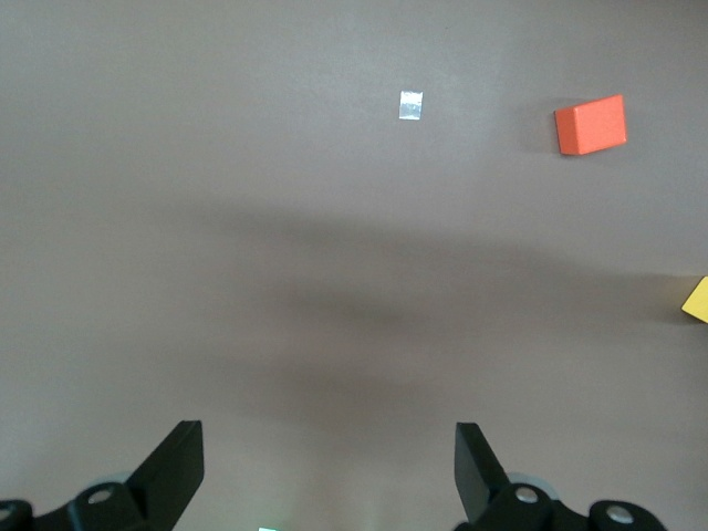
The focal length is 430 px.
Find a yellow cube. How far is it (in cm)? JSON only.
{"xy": [691, 304], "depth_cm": 53.2}
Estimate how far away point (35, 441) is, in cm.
64.1
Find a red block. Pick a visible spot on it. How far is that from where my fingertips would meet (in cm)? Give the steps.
Where the fingertips would meet: at (330, 432), depth ≈ 16.4 cm
Red block: at (591, 126), depth ≈ 44.4 cm
Forward = object depth - fingertip depth = 44.4 - 16.4 = 28.0 cm
Right of the fingertips ≈ 25.5 cm
Down from the fingertips ≈ -21.2 cm
Distance = √(forward² + right² + down²) = √(28.0² + 25.5² + (-21.2)²) = 43.4 cm
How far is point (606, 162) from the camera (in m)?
0.494
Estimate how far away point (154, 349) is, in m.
0.585
